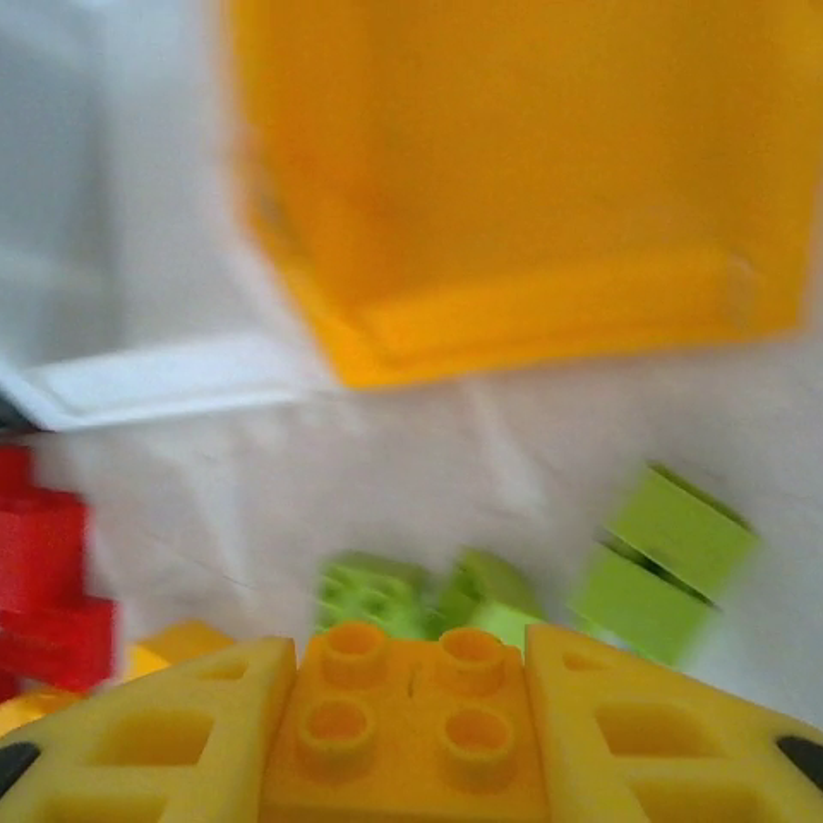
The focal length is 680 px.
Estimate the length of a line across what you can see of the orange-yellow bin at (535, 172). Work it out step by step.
Actual size: about 11.9 cm
Edge pixels: (244, 193), (822, 193)
Size in the image = 822 - 244 = 578 px
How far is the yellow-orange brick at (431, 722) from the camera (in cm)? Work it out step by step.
Actual size: about 2.5 cm
Edge pixels: (282, 722), (532, 722)
Size in the image = 532 - 282 = 250 px
Distance = focal length * actual size / size in the image = 680 * 2.5 / 250 = 6.8 cm
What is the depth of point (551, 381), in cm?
20.8
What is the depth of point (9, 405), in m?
0.24
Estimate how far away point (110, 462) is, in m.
0.28
